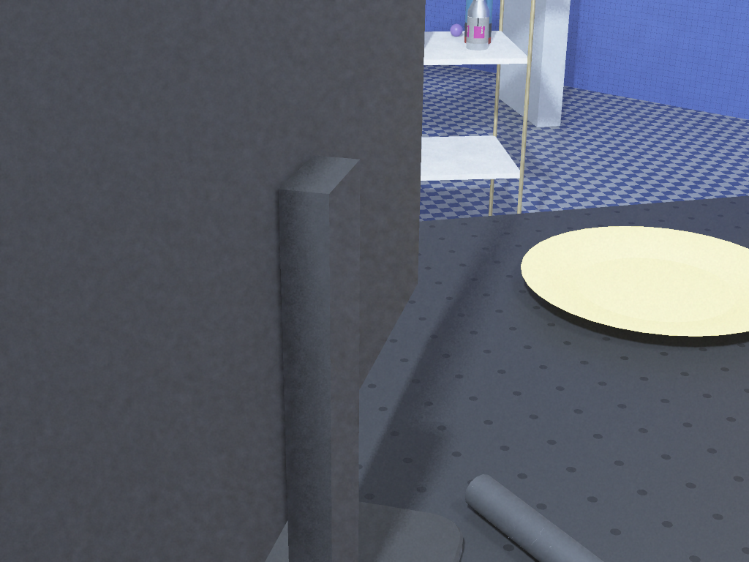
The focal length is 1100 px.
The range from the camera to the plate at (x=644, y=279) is 110.9 centimetres.
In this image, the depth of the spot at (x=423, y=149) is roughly 280.4 centimetres.
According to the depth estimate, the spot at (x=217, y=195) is 45.0 centimetres from the camera.
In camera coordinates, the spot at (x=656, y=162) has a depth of 366.5 centimetres.
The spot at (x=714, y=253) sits 115.3 centimetres from the camera.
